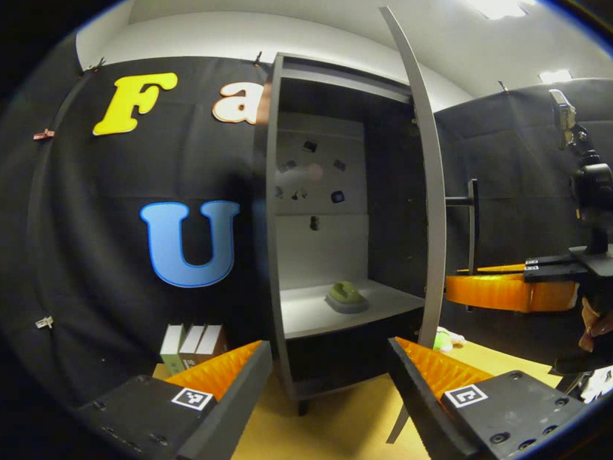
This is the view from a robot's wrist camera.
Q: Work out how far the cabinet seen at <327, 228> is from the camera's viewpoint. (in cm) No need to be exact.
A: It's 74 cm away.
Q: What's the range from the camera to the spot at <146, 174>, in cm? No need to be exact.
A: 64 cm.
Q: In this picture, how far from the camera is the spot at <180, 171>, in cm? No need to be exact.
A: Somewhere near 69 cm.
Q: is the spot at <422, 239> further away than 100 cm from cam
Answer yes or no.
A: no
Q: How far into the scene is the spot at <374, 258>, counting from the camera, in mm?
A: Estimated at 754 mm.
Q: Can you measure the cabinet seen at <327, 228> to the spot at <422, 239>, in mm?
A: Best guess: 303 mm.
